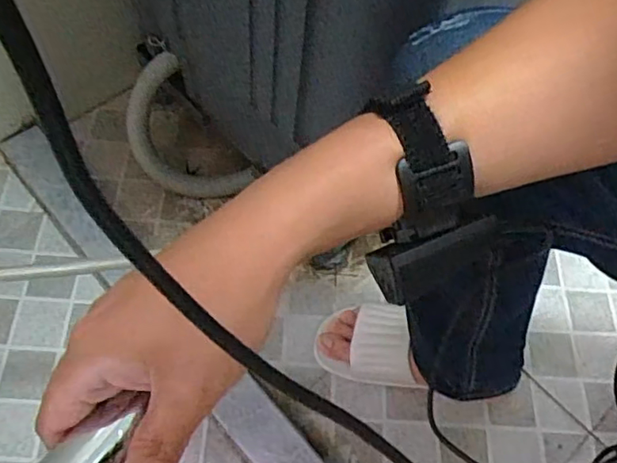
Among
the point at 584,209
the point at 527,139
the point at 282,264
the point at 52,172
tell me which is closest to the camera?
the point at 282,264

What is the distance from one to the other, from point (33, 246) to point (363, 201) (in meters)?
0.742

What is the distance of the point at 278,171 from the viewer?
0.852 ft

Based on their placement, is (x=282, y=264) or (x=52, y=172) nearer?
(x=282, y=264)

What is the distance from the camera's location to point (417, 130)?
25.5cm

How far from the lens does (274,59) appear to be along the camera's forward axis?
0.600m

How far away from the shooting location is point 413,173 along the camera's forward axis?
256 millimetres

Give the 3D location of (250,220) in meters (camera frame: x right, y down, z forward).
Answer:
(-0.025, -0.005, 0.246)

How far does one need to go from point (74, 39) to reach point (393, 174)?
0.776m

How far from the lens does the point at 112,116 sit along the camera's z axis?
3.252ft

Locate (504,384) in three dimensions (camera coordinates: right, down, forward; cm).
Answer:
(24.7, 19.2, 70.4)

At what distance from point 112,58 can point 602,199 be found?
2.608ft

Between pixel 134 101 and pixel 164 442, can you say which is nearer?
pixel 164 442

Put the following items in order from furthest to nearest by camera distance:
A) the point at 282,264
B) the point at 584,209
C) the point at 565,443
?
1. the point at 565,443
2. the point at 584,209
3. the point at 282,264

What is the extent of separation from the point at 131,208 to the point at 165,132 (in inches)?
6.30

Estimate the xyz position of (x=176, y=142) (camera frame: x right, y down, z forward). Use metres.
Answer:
(-0.231, -0.156, 0.976)

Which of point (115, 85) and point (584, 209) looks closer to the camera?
point (584, 209)

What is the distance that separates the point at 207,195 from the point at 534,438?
0.601 m

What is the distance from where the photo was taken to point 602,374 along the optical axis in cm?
80.8

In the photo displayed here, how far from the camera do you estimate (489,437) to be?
2.523 ft

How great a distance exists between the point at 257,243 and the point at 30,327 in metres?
0.683

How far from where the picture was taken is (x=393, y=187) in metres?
0.257

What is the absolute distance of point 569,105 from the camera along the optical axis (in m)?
0.259
